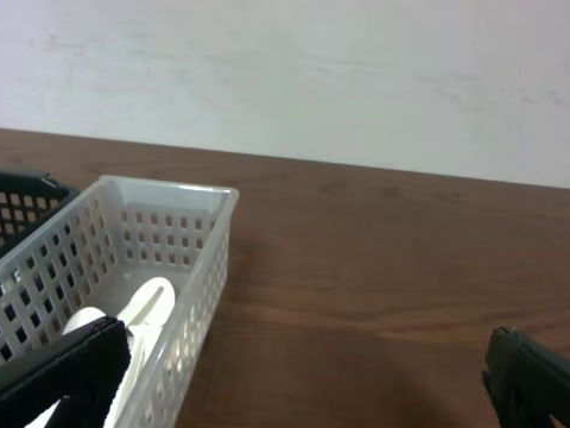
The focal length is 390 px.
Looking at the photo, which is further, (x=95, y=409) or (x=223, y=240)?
(x=223, y=240)

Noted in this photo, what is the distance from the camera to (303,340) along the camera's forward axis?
0.316 m

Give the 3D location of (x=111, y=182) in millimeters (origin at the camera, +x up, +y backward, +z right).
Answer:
(27, -331, -146)

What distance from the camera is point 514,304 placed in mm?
358

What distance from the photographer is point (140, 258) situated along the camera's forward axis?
0.370 m

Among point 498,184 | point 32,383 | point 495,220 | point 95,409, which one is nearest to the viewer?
point 32,383

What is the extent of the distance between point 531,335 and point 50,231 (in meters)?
0.397

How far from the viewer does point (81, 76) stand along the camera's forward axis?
59.8cm

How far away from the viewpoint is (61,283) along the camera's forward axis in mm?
301

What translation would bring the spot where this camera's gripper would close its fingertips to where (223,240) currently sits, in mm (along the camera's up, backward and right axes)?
(12, -235, -56)

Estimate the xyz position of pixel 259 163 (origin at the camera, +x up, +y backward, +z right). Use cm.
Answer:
(7.9, -60.9, -3.9)

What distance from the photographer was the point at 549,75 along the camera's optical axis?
51.1cm

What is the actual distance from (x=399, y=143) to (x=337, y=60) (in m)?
0.158

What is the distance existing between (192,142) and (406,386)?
492mm

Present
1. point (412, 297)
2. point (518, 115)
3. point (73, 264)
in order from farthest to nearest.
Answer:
point (518, 115), point (412, 297), point (73, 264)

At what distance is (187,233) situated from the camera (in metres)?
0.353

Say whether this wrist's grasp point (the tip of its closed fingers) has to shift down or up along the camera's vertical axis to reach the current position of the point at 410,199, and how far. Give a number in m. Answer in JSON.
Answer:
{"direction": "up", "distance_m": 0.055}

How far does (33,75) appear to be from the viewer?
0.607 metres

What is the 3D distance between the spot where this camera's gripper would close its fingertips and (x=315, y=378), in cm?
21.2

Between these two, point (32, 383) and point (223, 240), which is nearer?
point (32, 383)

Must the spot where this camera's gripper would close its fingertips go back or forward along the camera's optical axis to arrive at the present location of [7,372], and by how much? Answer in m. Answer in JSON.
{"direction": "back", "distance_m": 0.027}

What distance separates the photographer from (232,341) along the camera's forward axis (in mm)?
313

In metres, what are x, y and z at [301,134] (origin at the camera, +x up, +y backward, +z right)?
(0.124, -0.604, 0.026)

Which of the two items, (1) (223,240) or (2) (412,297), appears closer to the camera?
(1) (223,240)

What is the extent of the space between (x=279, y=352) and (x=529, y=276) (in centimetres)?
28.3

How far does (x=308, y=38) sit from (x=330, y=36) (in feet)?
0.102

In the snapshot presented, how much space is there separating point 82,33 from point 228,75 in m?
0.216
